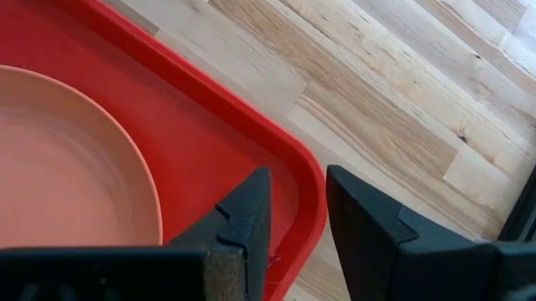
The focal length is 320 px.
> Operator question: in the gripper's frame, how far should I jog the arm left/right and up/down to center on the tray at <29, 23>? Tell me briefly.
You'd move 8.3 inches to the left and 1.6 inches up.
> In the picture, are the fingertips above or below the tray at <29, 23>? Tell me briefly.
In the picture, the fingertips are below the tray at <29, 23>.
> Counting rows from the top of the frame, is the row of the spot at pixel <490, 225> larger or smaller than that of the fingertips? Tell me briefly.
The row number is larger for the spot at pixel <490, 225>.
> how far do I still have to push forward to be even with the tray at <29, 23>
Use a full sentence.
Along the gripper's pointing direction, the tray at <29, 23> lies ahead of the fingertips by 7.1 inches.
